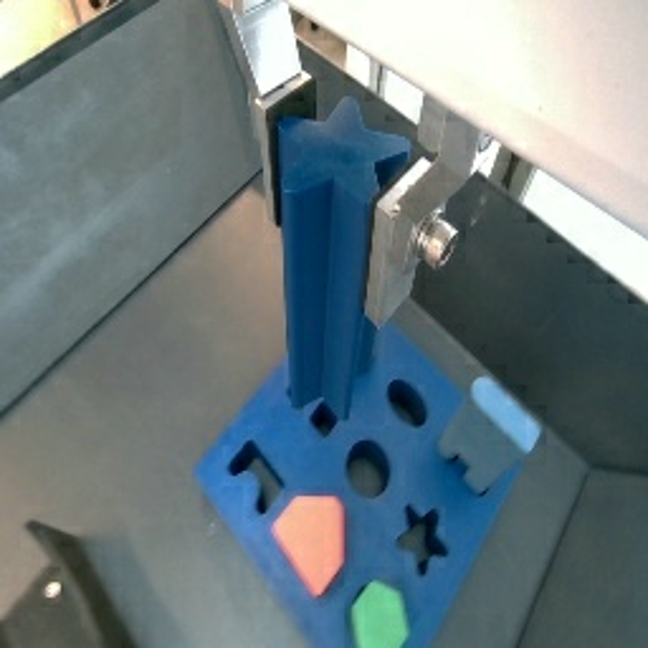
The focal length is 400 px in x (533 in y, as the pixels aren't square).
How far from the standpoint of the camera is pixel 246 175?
0.583 metres

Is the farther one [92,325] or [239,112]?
[239,112]

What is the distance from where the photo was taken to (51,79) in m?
0.457

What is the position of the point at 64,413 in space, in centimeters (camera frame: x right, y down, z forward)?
(-29.2, 7.8, 45.3)

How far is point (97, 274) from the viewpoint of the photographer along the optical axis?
490mm

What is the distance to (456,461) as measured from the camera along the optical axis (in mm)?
382

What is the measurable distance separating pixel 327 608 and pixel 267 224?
37.2 cm

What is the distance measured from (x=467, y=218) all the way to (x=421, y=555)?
26.6cm

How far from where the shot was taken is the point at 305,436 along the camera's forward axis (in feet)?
1.286

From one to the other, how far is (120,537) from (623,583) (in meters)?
0.474

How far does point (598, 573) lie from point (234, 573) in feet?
1.122

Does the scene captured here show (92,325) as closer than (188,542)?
No

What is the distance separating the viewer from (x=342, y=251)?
12.5 centimetres

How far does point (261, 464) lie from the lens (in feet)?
1.388

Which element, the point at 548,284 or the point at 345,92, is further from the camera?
the point at 345,92

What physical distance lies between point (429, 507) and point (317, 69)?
1.266 feet

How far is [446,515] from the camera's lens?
14.32 inches

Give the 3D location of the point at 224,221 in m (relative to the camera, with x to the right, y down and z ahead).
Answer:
(-0.131, -0.109, 0.559)

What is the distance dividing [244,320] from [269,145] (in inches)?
14.65

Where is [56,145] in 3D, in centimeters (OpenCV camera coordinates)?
(-30.7, -15.8, 46.2)

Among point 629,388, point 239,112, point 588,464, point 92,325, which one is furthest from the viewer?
point 239,112

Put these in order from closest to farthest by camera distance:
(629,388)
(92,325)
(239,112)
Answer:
1. (629,388)
2. (92,325)
3. (239,112)

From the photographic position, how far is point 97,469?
1.409 feet
